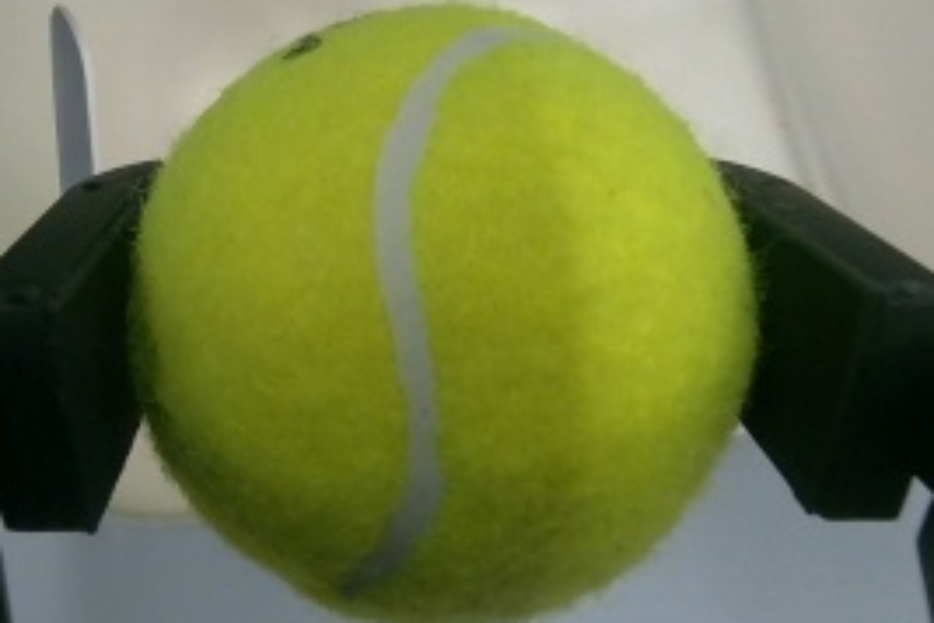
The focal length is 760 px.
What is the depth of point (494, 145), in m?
0.07
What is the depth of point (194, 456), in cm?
7.5
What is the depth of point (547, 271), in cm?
6.6
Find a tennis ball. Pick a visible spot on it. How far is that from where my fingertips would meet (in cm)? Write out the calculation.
Where the fingertips would meet: pixel (429, 271), depth ~ 11.2 cm
Tennis ball: pixel (446, 306), depth ~ 6.5 cm
Ahead = object depth - fingertip depth = 6.5 - 11.2 = -4.7 cm
Right of the fingertips ~ -0.2 cm
Down from the fingertips ~ 0.0 cm
Total distance = sqrt(ahead**2 + right**2 + down**2) = sqrt((-4.7)**2 + (-0.2)**2 + 0.0**2) = 4.7 cm
